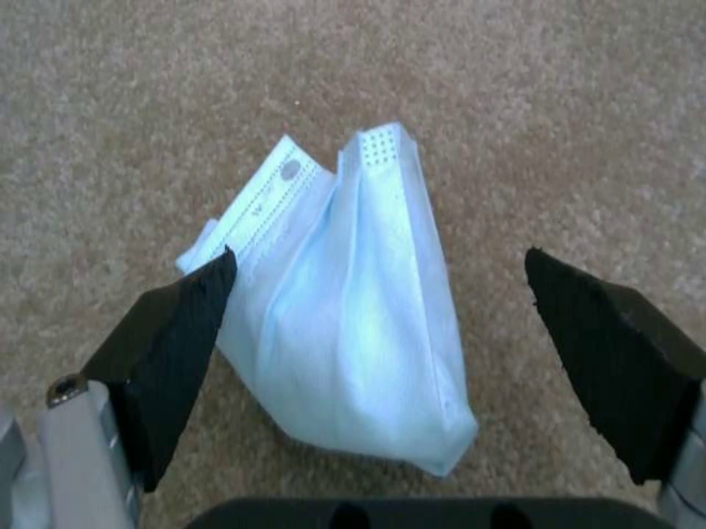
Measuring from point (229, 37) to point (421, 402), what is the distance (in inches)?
7.66

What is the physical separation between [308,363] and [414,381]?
0.03 meters

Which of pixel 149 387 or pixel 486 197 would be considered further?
pixel 486 197

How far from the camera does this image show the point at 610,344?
8.7cm

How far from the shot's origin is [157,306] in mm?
86

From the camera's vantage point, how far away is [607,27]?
21.1cm

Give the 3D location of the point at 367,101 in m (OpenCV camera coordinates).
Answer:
(0.006, -0.065, 0.189)

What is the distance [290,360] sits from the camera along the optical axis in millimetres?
103

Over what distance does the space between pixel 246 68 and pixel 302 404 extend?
6.14 inches

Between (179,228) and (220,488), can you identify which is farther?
(179,228)

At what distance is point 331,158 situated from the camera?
0.17 metres

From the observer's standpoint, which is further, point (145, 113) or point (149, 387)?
point (145, 113)

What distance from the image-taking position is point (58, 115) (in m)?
0.19

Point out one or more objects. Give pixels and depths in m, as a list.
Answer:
- floor (551, 110): 0.186 m
- pale blue face mask (353, 324): 0.102 m

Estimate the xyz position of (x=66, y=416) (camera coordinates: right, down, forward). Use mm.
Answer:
(-50, 20, 61)

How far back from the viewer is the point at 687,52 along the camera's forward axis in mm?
202

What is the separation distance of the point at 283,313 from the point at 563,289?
83 mm

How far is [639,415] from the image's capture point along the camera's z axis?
0.08 meters
